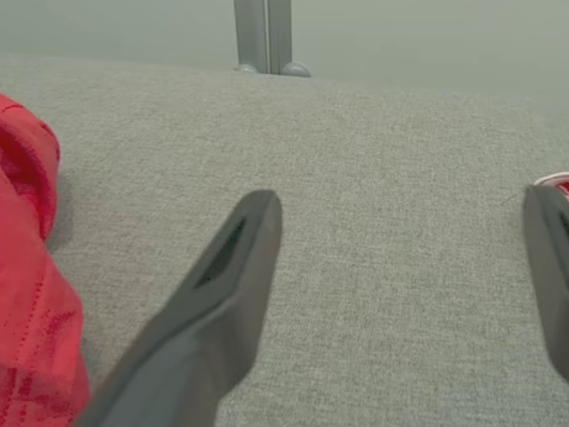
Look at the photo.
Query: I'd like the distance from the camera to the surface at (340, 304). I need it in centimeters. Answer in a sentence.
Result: Seen from the camera, the surface at (340, 304) lies at a depth of 26.9 centimeters.
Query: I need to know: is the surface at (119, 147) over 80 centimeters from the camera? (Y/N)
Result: N.
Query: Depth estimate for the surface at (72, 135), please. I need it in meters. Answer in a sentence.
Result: The camera is separated from the surface at (72, 135) by 0.387 meters.
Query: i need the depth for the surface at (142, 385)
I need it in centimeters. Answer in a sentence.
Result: Looking through the camera, the surface at (142, 385) is about 7.5 centimeters away.
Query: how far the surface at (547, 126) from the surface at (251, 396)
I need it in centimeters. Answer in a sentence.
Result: The distance separating the surface at (547, 126) and the surface at (251, 396) is roughly 28.9 centimeters.
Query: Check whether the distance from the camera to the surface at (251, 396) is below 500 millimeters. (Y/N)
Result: Y.
